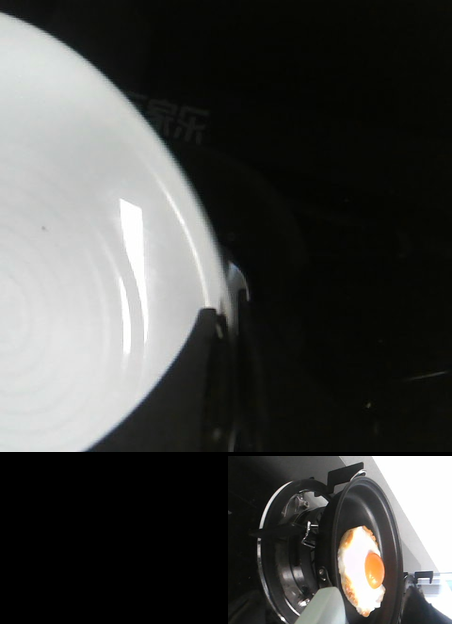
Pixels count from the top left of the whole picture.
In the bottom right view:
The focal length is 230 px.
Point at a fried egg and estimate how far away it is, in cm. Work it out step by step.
Position in the image: (363, 570)
Edges: (352, 528), (370, 613)
Size in pixels = sqrt((370 - 352)^2 + (613 - 528)^2) = 87 px
Actual size: about 9.4 cm
Depth = focal length * actual size / size in pixels = 230 * 9.4 / 87 = 24.9 cm
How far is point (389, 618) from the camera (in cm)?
27.1
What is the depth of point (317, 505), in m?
0.285
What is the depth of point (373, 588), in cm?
25.9
